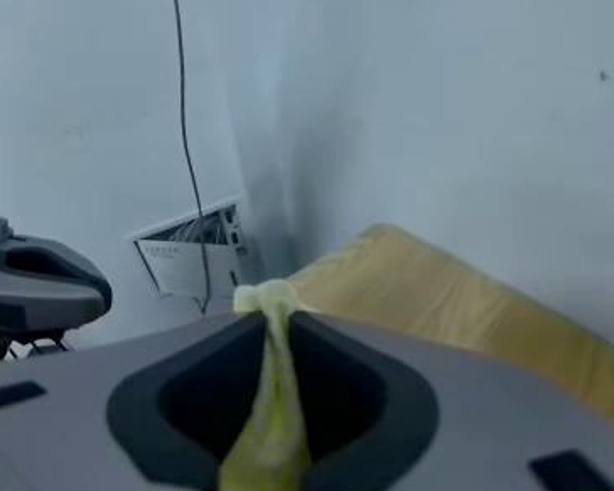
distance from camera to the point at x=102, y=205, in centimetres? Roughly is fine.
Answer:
Roughly 49 centimetres.
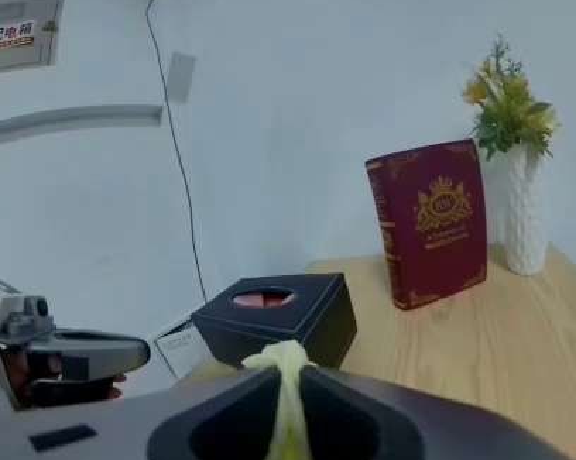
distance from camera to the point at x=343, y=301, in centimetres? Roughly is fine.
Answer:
Roughly 25 centimetres.
